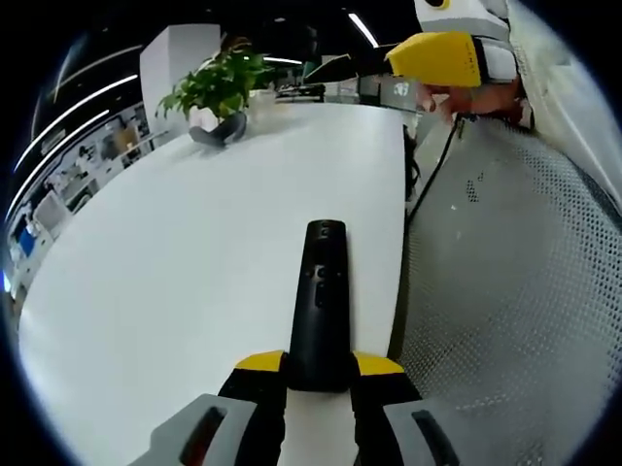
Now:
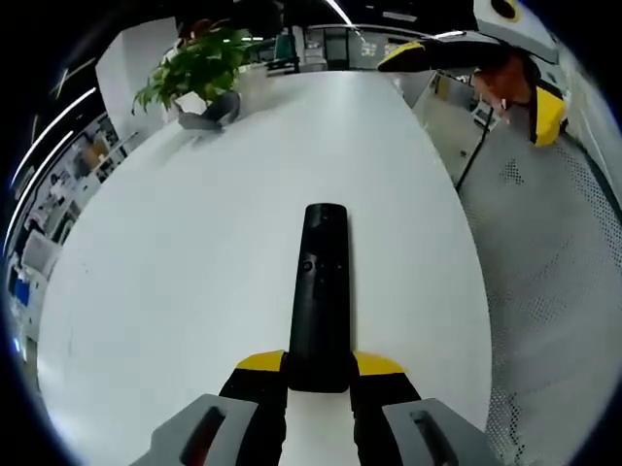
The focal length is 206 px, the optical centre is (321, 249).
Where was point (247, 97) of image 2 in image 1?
[254, 120]
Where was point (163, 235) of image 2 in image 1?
[148, 225]
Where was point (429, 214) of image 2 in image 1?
[359, 237]
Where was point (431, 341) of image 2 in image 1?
hidden
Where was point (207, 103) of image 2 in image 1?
[219, 120]
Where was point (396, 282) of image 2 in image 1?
[289, 293]
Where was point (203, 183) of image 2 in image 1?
[190, 190]
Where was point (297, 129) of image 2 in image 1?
[281, 154]
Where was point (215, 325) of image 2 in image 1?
[151, 295]
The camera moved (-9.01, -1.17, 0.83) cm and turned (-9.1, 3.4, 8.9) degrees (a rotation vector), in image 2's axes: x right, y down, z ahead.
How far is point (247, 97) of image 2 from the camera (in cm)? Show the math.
Same point in image 1: (254, 120)
Lens distortion: too large to triangulate
Depth by eye ≈ 41.2 cm
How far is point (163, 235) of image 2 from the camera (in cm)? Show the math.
Same point in image 1: (148, 225)
Lens distortion: too large to triangulate
Depth by eye ≈ 20.6 cm
